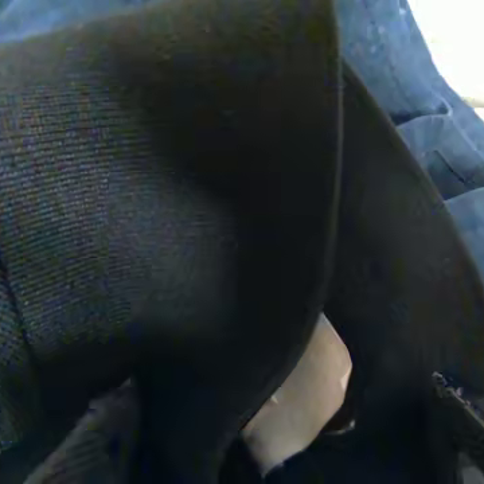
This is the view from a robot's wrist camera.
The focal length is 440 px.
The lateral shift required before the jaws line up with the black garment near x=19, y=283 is 4.2 centimetres left.
